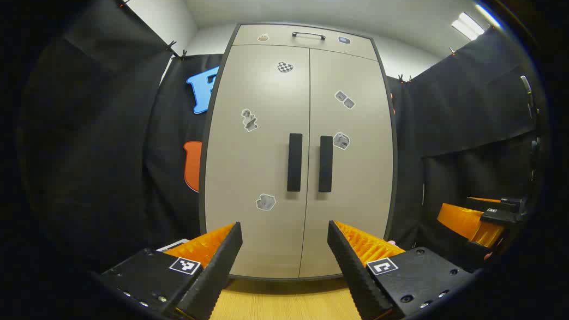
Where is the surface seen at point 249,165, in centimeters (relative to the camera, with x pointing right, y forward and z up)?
(-7.9, 38.3, -1.4)

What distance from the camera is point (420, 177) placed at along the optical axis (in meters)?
0.941

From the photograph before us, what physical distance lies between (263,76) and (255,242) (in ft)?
1.548

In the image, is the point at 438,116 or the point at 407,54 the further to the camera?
the point at 407,54

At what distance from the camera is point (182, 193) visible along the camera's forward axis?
77.5cm

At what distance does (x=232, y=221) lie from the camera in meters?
0.372

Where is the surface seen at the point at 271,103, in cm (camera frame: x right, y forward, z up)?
(-3.1, 39.5, 15.3)

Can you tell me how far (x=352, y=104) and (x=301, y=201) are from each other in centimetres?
30.1

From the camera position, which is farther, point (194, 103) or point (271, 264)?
point (194, 103)

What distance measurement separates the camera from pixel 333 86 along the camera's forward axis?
0.407m

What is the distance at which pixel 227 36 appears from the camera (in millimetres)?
1288

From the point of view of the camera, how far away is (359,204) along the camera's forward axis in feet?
1.282

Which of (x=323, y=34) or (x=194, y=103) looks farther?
(x=194, y=103)

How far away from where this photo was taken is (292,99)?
398 millimetres

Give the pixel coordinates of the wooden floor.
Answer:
(281, 309)

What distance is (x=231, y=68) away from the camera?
39.4 cm

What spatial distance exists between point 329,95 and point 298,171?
0.233 meters

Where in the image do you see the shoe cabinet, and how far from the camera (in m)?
(297, 157), 0.359 m

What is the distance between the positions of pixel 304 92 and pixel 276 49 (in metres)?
0.190
